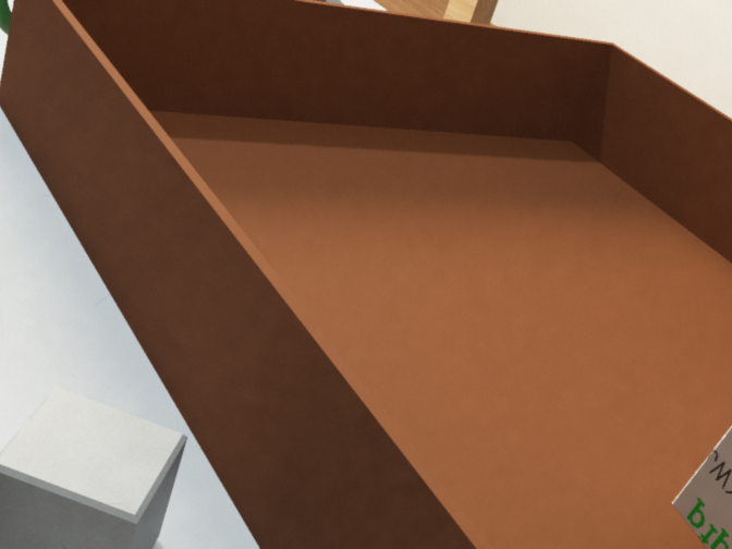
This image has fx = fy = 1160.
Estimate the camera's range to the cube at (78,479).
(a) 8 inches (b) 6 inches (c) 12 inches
c
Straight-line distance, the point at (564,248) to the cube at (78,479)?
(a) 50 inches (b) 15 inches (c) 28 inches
b
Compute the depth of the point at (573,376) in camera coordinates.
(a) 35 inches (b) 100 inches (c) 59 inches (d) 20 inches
d
